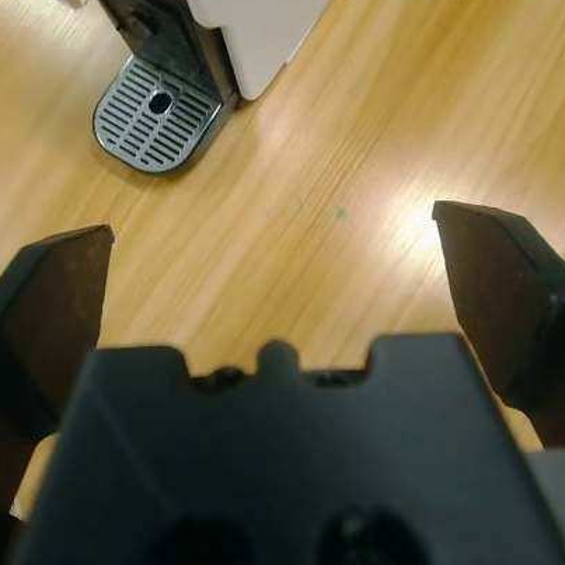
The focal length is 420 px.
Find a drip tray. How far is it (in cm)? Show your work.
Pixel: (156, 119)
Edges: (108, 89), (203, 152)
Apparent span = √((203 − 108)² + (152 − 89)²) = 114 px
Physical span ≈ 8.7 cm
Depth = focal length × physical span / apparent span = 420 × 8.7 / 114 = 32.1 cm
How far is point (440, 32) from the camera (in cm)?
33.1
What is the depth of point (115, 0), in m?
0.25
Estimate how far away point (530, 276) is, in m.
0.08
